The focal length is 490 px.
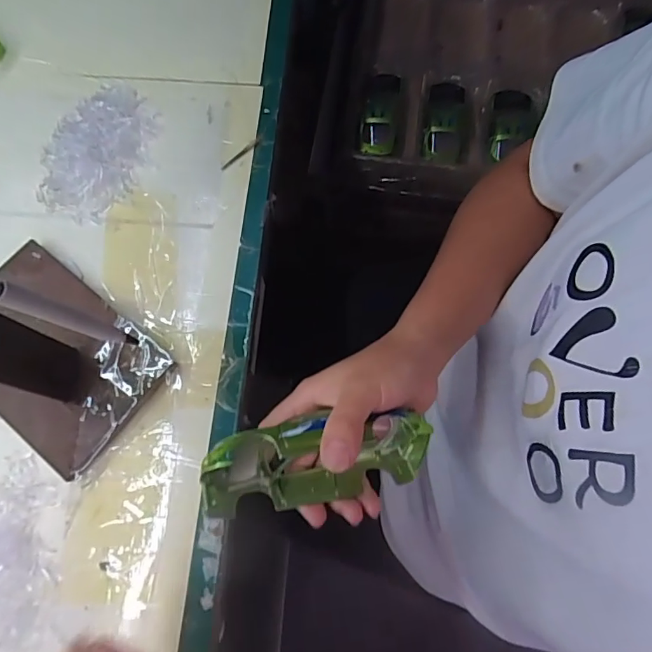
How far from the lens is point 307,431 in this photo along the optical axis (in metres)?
0.266

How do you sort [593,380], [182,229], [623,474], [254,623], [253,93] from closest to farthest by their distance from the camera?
[623,474] → [593,380] → [182,229] → [253,93] → [254,623]

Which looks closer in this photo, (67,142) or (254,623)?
(67,142)

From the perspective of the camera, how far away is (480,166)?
572 mm

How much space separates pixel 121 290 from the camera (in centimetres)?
36.1

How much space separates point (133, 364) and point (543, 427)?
0.263 metres

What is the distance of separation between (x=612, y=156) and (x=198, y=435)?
30.7cm

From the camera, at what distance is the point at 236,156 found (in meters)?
0.391

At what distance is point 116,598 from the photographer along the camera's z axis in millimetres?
299

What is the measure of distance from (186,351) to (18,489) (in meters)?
0.137

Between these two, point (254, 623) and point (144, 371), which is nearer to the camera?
point (144, 371)

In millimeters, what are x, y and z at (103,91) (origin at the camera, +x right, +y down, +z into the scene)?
(-184, -195, 405)

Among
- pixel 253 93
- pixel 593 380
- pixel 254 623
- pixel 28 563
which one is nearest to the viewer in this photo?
pixel 593 380

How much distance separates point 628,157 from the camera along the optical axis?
26.8 cm

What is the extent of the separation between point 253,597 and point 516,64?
34.36 inches

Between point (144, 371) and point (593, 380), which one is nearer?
point (593, 380)

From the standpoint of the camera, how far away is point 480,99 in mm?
615

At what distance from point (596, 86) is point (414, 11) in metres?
0.464

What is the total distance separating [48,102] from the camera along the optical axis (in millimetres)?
406

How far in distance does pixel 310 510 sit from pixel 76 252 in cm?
25.7

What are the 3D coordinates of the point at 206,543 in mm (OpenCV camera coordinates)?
(-76, 138, 310)

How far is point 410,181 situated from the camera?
57.8 centimetres

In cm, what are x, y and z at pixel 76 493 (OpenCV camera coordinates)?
(-16.2, 10.9, 31.8)
